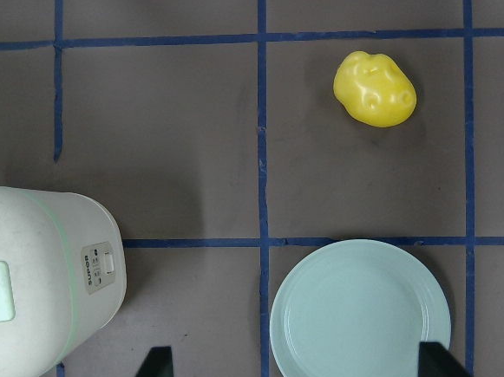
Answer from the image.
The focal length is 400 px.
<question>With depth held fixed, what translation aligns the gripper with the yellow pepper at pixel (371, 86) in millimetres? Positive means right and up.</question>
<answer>(103, 162)</answer>
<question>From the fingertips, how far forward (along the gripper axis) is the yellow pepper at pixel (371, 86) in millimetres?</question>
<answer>281</answer>
